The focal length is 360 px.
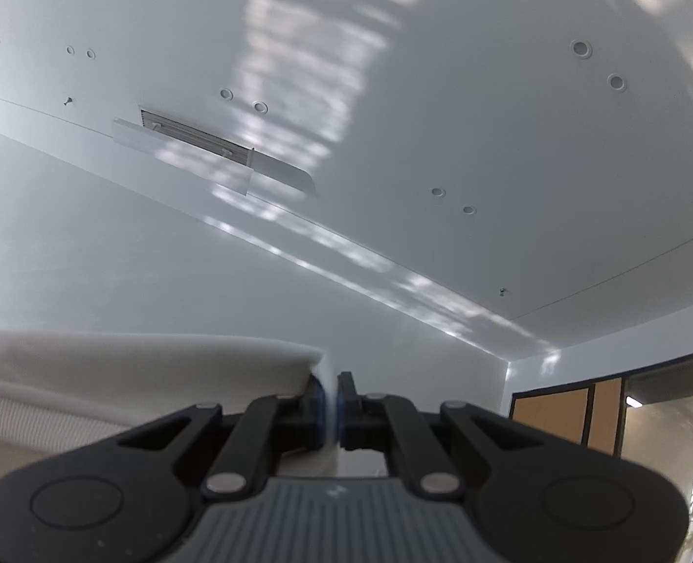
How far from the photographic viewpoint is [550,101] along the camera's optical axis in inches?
45.19

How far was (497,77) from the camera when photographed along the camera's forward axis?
1156mm

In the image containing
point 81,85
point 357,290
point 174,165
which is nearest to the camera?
point 81,85

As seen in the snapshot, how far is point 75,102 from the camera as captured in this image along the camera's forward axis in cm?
171.7

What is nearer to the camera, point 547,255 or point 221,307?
point 547,255

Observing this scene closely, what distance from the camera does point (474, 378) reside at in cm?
326.2

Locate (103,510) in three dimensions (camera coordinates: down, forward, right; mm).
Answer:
(38, 42, -40)

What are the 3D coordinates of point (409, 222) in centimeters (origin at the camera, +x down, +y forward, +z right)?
(-34.2, 206.9, 36.5)

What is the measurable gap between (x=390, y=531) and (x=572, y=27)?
1364 mm

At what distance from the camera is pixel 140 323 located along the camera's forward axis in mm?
2240

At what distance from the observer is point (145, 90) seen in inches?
61.89

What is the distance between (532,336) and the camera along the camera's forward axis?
286.1 cm

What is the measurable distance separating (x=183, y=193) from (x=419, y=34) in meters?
2.047

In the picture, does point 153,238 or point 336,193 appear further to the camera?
point 153,238

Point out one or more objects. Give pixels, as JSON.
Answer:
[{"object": "glass partition", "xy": [631, 421]}, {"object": "white garment", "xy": [127, 377]}]

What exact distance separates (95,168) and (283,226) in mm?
1694

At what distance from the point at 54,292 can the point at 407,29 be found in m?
2.687

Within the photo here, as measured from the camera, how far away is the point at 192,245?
2.610 m
